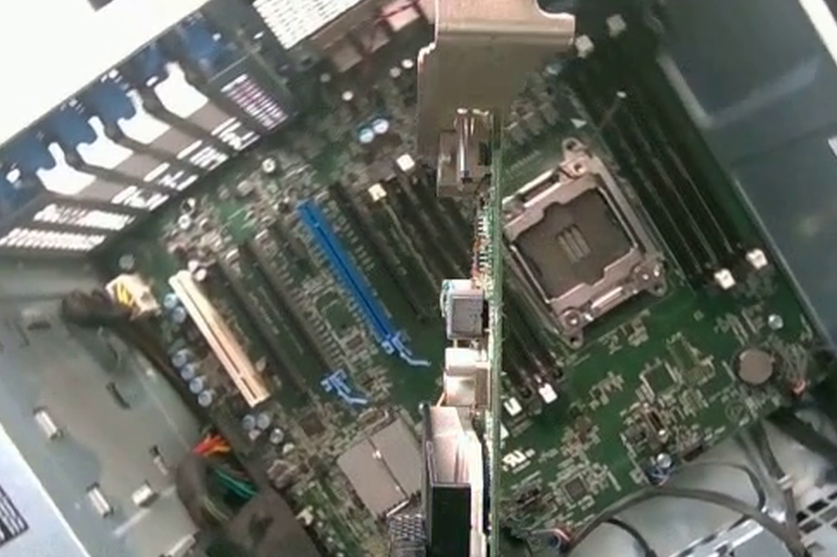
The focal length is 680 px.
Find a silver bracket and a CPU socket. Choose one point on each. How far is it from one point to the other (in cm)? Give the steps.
Silver bracket: pixel (494, 35), depth ≈ 11.4 cm
CPU socket: pixel (584, 250), depth ≈ 38.2 cm
Difference in the image plane ≈ 7.7 cm
Depth difference = 38.2 - 11.4 = 26.8 cm
Distance = √(difference in the image plane² + depth difference²) = √(7.7² + 26.8²) = 27.9 cm
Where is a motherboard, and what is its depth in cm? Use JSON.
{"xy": [287, 281], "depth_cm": 39.0}
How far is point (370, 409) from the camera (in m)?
0.394
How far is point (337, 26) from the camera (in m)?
0.351
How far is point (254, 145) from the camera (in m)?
0.383
